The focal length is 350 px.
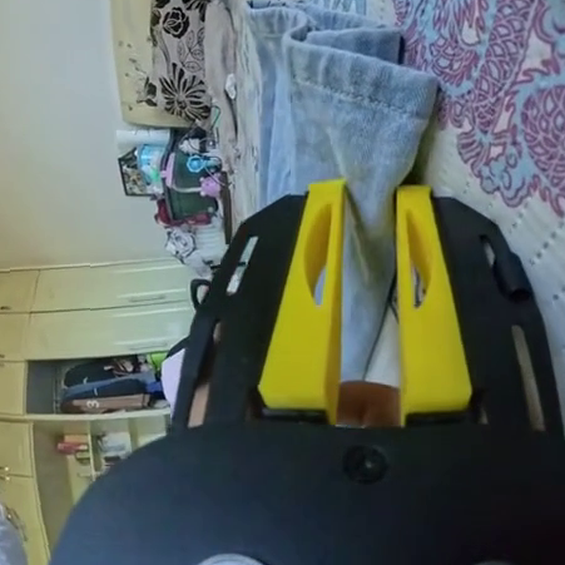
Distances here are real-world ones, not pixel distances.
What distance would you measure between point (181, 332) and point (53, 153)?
1667mm

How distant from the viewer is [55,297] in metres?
2.986

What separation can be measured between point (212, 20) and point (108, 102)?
118.0 cm

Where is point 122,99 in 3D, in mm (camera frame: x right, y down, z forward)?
(-1066, -1059, 1932)

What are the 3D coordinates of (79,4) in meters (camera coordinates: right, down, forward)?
(-1.273, -1.424, 1.440)

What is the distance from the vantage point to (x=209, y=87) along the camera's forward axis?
55.73 inches

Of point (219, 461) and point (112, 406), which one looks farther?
point (112, 406)

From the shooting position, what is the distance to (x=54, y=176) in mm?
2363

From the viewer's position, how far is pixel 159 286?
3.134m

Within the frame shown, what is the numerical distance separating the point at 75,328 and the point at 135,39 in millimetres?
2330

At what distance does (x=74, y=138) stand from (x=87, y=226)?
85.7 cm

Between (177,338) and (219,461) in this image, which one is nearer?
(219,461)

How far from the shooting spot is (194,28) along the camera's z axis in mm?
1314

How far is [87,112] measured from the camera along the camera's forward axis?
2013 millimetres

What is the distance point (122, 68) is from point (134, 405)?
2.319 metres

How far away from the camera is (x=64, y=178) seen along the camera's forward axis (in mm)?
2398

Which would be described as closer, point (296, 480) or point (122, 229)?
point (296, 480)

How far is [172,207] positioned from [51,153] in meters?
1.065

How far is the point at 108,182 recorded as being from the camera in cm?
250.8

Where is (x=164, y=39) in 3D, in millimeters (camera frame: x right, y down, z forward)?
(-623, -1084, 1377)

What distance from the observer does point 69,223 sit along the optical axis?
276.8cm
